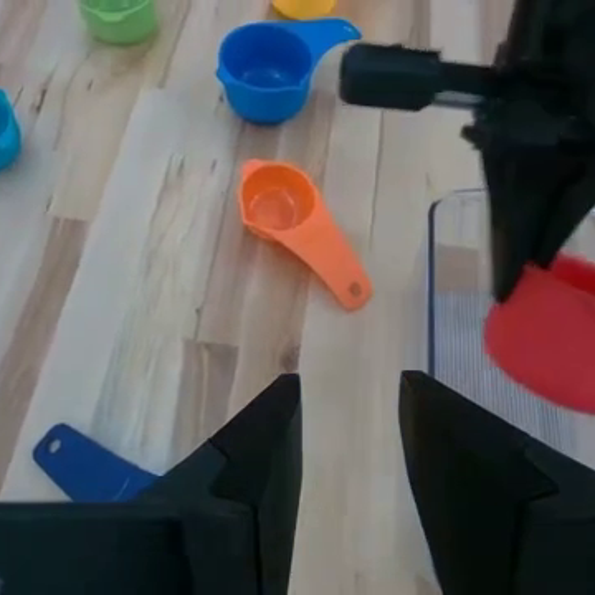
### From the jaws, how far left or right is the dark blue measuring cup at pixel (271, 50)?
left: 3.8 cm

### Find the depth of the dark blue measuring cup at pixel (271, 50).
47.5 cm

### Q: how far are the fingertips from the red cup at pixel (587, 337)?
15.2 cm

### I want to know the distance between the gripper fingertips and the orange cup at pixel (286, 217).
32.3 cm

### In the wrist cam view, is the dark blue measuring cup at pixel (271, 50) up or down from where the gripper points, and by how much?
up: 10.5 cm

